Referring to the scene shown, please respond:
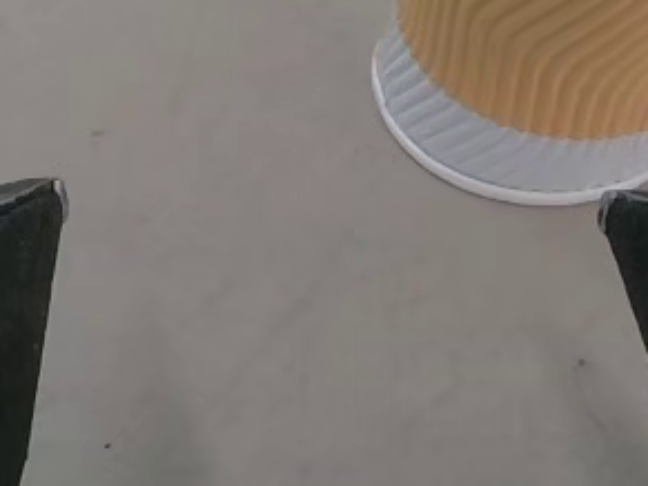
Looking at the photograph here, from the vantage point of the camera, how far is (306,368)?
15.8 centimetres

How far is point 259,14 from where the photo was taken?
213mm

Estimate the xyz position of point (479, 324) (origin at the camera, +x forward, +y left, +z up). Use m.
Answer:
(0.170, -0.029, -0.015)

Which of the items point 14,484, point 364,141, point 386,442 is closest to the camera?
point 14,484

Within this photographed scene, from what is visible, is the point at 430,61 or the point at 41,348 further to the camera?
the point at 430,61

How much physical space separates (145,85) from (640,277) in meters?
0.126

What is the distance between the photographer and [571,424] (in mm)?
159

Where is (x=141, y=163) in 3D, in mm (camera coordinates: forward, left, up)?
(180, 38, 17)

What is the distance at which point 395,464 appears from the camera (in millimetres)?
150

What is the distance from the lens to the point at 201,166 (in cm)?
18.2

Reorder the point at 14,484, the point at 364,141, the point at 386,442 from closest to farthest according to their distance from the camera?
the point at 14,484
the point at 386,442
the point at 364,141

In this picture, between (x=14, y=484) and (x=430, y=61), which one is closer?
(x=14, y=484)

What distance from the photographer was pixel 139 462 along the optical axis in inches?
5.65

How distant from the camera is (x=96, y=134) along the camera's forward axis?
0.183 meters

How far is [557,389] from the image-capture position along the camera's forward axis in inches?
6.43

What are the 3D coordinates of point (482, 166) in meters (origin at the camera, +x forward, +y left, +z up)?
(0.183, -0.032, 0.016)

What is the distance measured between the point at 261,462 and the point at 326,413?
1.4cm

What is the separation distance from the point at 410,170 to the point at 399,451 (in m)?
0.064

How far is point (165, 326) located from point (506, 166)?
0.076 m

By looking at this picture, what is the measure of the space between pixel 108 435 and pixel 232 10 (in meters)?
0.112

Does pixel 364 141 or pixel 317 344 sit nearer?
pixel 317 344

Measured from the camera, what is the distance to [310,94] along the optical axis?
20.0cm

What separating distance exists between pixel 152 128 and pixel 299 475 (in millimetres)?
81
